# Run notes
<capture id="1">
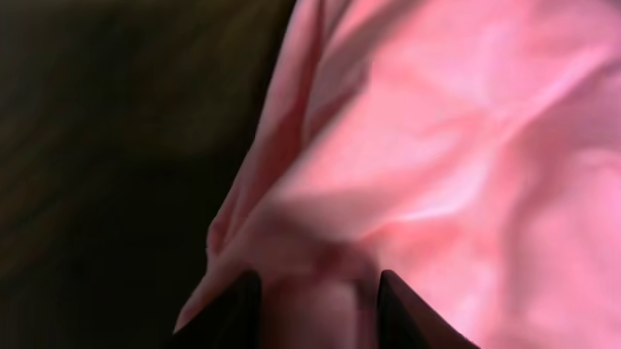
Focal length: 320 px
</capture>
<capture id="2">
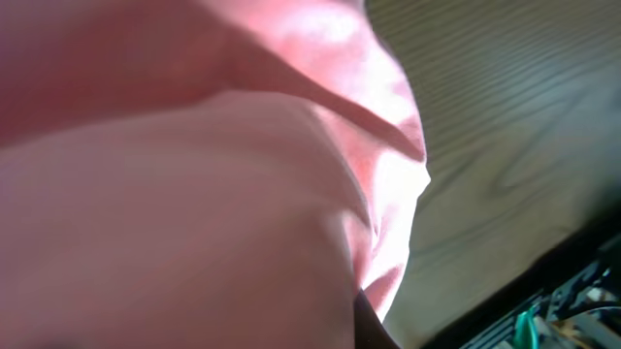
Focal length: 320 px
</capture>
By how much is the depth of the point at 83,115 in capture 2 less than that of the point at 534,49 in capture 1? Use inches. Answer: 1.3 inches.
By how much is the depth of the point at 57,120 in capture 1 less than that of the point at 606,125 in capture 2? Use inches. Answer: 5.3 inches.
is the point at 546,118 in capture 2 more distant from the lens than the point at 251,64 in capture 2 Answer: Yes.
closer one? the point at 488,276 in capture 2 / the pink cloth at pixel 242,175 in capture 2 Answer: The pink cloth at pixel 242,175 in capture 2.
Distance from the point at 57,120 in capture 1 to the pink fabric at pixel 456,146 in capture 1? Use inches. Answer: 7.0 inches.
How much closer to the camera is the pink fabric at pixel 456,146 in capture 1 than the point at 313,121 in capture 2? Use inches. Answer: 0.9 inches.
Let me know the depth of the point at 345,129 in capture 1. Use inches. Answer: 4.7 inches.
